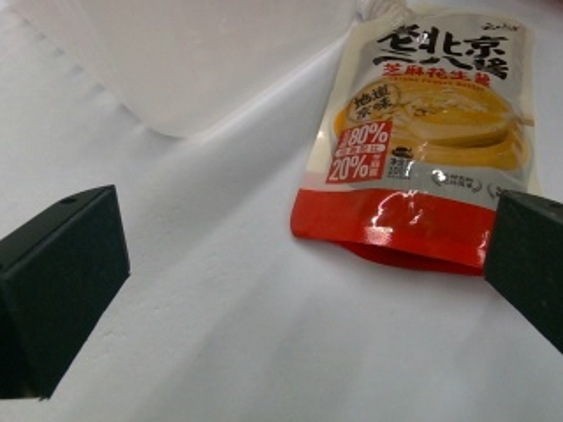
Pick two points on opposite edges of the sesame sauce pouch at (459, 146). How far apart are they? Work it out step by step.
Actual span ≈ 8.9 cm
Endpoints: (327, 104), (532, 169)
Apparent span = sqrt((532 - 327)^2 + (169 - 104)^2) = 215 px
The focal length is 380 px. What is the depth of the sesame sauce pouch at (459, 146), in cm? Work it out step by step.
Depth = focal length * actual span / apparent span = 380 * 8.9 / 215 = 15.7 cm
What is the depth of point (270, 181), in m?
0.167
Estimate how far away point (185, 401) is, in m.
0.124
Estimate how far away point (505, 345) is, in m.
0.125
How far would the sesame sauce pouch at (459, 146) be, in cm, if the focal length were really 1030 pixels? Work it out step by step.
Depth = focal length * actual span / apparent span = 1030 * 8.9 / 215 = 42.6 cm
